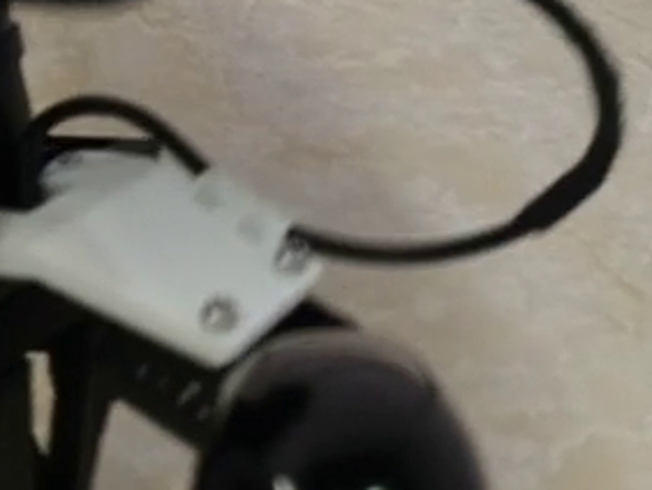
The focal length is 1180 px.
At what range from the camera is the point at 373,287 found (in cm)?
44.8

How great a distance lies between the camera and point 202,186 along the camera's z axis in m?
0.246

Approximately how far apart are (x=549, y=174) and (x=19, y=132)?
1.064 feet

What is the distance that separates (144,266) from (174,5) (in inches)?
17.12

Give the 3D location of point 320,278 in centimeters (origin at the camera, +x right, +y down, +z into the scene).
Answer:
(-0.2, 1.3, 44.9)

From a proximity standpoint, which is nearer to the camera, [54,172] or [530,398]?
[54,172]

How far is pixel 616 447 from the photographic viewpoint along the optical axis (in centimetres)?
38.8

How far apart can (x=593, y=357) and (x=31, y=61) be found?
0.313 metres

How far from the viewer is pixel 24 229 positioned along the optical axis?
0.234 m

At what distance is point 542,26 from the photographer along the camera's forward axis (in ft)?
2.162

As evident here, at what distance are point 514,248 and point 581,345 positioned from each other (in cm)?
6.1

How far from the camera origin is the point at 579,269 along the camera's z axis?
1.539 ft

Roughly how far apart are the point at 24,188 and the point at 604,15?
51.2 centimetres

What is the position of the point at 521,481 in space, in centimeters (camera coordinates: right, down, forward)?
(6.2, 7.6, 37.2)

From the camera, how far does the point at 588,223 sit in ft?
1.633

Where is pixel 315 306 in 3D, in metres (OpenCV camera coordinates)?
(-0.002, 0.012, 0.240)

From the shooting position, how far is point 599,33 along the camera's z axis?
2.165 feet

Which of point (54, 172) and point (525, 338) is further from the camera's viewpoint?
point (525, 338)

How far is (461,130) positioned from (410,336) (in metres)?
0.156

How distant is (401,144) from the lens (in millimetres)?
538
